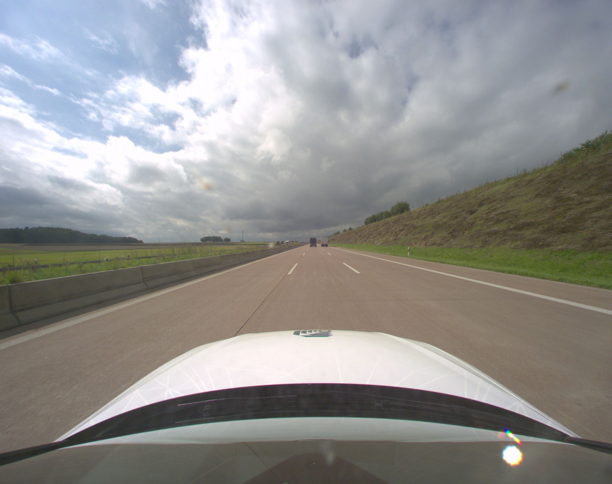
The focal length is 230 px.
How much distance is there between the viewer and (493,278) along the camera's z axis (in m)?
9.27

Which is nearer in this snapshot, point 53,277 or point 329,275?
point 53,277

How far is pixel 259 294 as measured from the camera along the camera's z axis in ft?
22.8

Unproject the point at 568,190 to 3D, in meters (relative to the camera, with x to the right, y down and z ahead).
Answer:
(21.07, -4.07, 18.51)

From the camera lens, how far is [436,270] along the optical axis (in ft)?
39.7

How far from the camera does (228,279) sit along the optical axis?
10.2m

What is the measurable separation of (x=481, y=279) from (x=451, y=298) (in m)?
4.04

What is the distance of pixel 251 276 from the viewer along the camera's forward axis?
36.3 ft

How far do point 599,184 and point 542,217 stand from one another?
3.72 m

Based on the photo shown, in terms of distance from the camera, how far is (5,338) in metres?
4.00

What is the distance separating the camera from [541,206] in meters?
19.2

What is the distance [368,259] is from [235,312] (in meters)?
17.2

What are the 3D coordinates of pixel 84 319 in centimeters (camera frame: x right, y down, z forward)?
(-467, 160, 499)

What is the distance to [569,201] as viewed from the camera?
16855 millimetres

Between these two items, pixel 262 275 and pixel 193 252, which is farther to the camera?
pixel 193 252

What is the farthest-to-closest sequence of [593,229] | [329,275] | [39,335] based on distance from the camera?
[593,229] > [329,275] > [39,335]

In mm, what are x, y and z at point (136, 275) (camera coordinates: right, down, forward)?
(-5671, 1098, 7897)

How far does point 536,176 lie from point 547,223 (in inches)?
557

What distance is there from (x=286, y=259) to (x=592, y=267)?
18509 millimetres

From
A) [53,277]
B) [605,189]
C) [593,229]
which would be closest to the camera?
[53,277]

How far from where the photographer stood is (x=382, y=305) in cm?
548

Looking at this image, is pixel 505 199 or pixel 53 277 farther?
pixel 505 199

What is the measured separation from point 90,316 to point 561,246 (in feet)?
69.8
